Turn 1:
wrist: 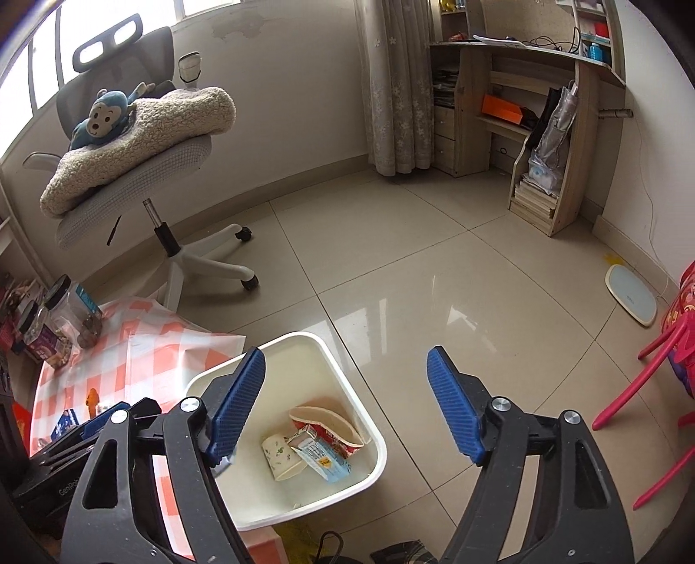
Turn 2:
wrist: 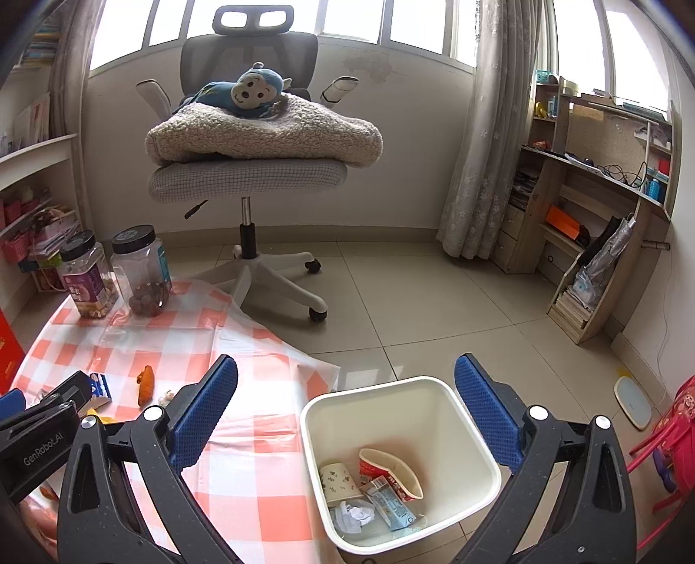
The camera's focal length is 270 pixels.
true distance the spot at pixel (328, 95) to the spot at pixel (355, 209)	726 millimetres
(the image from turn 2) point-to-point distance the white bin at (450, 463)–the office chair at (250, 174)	627 millimetres
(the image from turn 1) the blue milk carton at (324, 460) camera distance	393 millimetres
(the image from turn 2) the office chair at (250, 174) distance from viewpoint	471 millimetres
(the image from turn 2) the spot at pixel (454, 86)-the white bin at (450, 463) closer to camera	the white bin at (450, 463)
